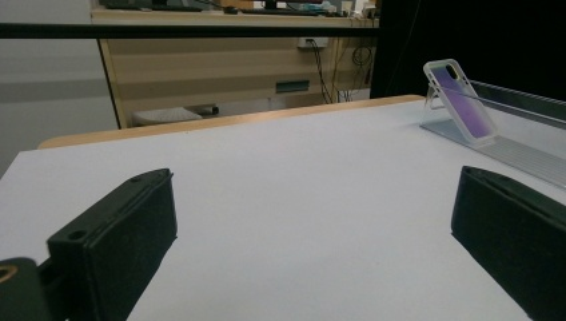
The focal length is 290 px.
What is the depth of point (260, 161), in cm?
36.2
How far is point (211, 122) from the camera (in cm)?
52.4
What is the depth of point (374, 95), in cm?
153.1
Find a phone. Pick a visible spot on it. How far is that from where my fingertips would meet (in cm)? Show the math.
Where the fingertips would meet: at (308, 179), depth ~ 11.4 cm
Phone: at (449, 82), depth ~ 46.1 cm
Forward = object depth - fingertip depth = 46.1 - 11.4 = 34.7 cm
Right of the fingertips ~ 25.6 cm
Down from the fingertips ~ -13.3 cm
Total distance = sqrt(forward**2 + right**2 + down**2) = sqrt(34.7**2 + 25.6**2 + (-13.3)**2) = 45.1 cm
